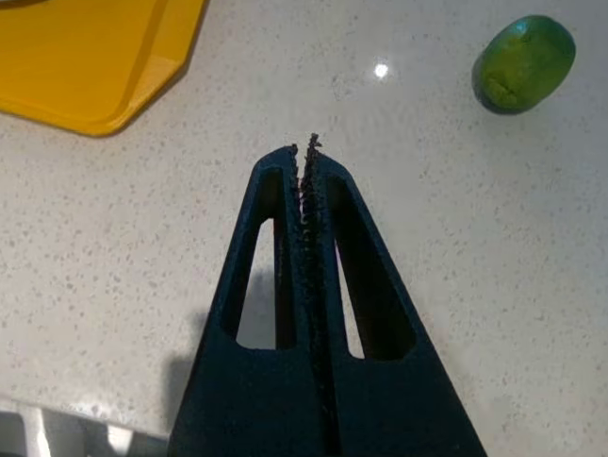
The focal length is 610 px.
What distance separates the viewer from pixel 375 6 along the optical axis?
1.706 feet

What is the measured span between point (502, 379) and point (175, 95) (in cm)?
31.7

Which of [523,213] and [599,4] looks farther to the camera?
[599,4]

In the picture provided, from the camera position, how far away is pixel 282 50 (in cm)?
48.6

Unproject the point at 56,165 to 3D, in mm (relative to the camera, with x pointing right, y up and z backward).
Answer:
(-176, 45, -416)

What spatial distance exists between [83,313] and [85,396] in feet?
0.172

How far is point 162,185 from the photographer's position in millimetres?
432

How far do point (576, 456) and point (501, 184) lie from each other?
0.667ft

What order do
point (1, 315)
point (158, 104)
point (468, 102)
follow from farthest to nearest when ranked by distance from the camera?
point (468, 102), point (158, 104), point (1, 315)

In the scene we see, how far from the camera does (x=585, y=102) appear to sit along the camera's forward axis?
1.786 feet

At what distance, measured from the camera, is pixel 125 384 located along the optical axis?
1.282 ft

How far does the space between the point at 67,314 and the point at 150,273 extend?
0.061 meters

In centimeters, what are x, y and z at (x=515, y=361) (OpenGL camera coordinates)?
(15.1, -9.5, -46.3)

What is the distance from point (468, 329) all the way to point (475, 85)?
0.667ft

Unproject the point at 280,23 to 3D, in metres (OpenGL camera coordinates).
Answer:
(-0.020, 0.168, -0.493)

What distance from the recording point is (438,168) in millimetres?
491

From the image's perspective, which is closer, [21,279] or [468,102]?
[21,279]

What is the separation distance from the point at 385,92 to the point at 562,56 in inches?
5.23

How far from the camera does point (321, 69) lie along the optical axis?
1.608ft

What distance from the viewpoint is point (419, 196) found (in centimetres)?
48.0

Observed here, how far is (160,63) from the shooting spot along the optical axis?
429mm

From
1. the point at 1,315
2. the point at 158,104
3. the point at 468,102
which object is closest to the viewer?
the point at 1,315

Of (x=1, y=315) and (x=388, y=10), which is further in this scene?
(x=388, y=10)
